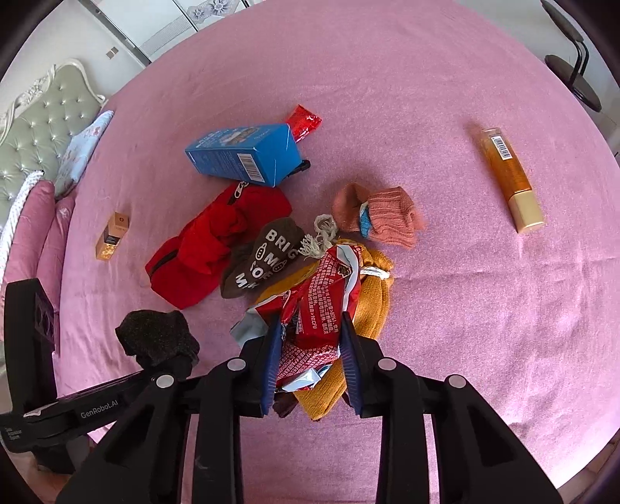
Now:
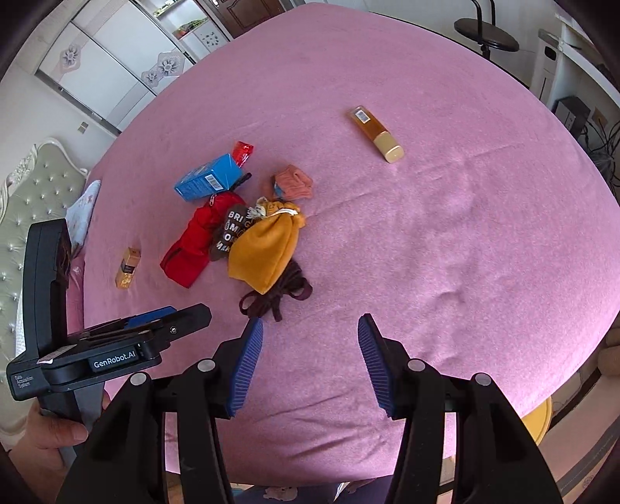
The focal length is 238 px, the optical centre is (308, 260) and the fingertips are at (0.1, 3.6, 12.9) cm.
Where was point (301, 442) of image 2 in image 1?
out of view
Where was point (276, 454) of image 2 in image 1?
out of view
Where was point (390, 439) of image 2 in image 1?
out of view
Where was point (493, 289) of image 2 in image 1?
[551, 427]
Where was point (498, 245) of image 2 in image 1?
[575, 381]
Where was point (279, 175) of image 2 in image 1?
[380, 203]
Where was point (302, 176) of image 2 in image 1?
[418, 220]
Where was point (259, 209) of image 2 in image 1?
[321, 243]
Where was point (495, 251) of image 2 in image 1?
[570, 388]
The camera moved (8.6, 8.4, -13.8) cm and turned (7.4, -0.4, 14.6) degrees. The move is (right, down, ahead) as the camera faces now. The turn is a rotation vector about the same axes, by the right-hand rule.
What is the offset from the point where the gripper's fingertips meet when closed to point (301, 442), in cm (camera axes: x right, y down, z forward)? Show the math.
Match in image 1: out of view, so can't triangulate
Depth ≈ 23.8 cm
Right of the camera ≈ -0.9 cm
Down from the camera ≈ 23.1 cm
From the fingertips = (right, down, depth) - fingertips = (-0.9, 23.1, 23.8) - (0.1, 3.6, 12.9) = (-1.0, 19.5, 10.9) cm
Between the fingers? no
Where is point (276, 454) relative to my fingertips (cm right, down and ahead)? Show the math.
Match in image 1: out of view, so can't triangulate
Depth ≈ 24.2 cm
Right of the camera ≈ -4.4 cm
Down from the camera ≈ 26.5 cm
From the fingertips = (right, down, depth) - fingertips = (-4.4, 26.5, 24.2) - (0.1, 3.6, 12.9) = (-4.5, 22.9, 11.3) cm
Between the fingers? no
